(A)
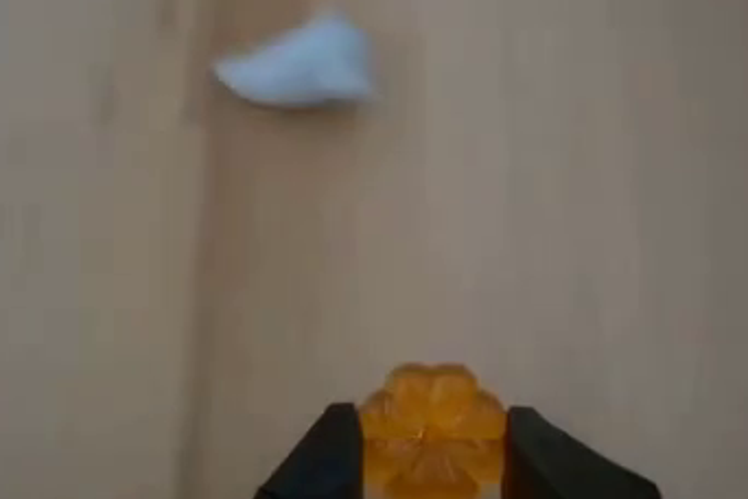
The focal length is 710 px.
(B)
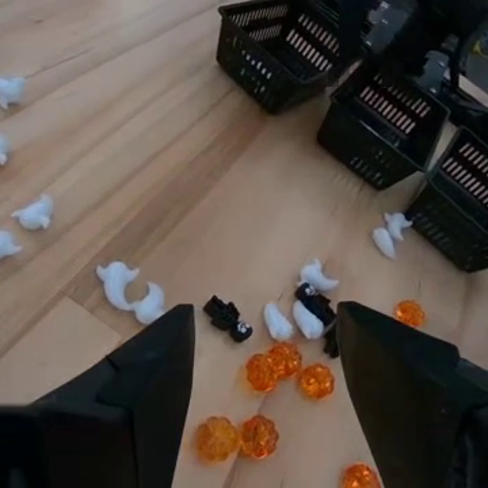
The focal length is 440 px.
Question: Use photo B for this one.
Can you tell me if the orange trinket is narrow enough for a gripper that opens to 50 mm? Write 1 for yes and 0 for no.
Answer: 1

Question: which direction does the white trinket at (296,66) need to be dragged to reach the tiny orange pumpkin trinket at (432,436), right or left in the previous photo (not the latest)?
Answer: Right

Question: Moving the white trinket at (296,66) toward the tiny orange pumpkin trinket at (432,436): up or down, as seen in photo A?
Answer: Down

